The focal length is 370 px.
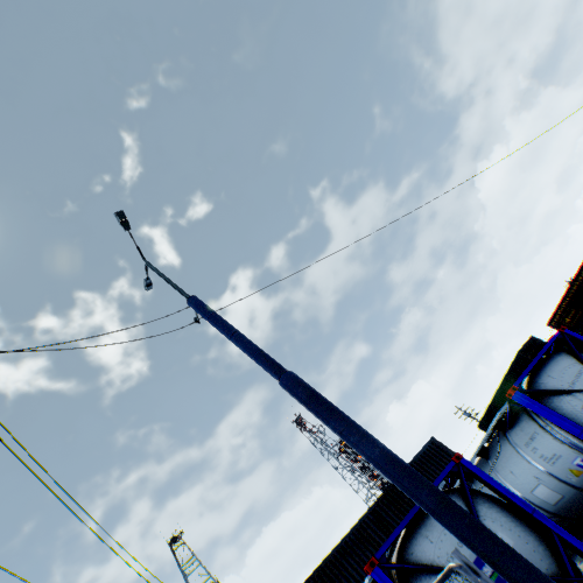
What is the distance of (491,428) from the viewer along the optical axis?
32.0 ft

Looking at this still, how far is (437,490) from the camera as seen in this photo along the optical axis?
13.4 feet

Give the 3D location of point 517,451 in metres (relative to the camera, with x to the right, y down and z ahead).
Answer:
(5.77, 4.16, 9.40)

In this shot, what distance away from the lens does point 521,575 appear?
3418 millimetres

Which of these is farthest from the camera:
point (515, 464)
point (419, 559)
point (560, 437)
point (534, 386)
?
point (515, 464)

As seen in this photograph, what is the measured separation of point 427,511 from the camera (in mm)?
4004

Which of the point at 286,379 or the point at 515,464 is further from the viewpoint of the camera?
the point at 515,464

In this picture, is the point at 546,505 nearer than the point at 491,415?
Yes

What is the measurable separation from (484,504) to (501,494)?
38 cm

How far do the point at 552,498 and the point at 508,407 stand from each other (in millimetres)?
2710

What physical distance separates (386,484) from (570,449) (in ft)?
215

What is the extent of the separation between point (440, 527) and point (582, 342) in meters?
6.47

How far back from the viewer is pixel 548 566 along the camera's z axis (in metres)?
5.99

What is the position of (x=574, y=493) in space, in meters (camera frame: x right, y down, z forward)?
(6.72, 4.86, 8.70)

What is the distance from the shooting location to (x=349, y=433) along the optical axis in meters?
4.68

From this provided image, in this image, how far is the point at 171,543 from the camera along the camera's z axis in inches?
2488

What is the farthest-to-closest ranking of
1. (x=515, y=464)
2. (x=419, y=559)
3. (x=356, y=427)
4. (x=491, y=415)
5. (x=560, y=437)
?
(x=491, y=415), (x=515, y=464), (x=560, y=437), (x=419, y=559), (x=356, y=427)

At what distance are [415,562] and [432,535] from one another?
558 millimetres

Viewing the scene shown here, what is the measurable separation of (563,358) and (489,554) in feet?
25.2

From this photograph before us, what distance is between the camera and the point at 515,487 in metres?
9.86

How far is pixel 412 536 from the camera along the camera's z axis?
649cm

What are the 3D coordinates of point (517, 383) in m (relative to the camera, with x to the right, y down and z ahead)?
(5.29, 2.21, 8.79)

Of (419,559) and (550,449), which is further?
(550,449)
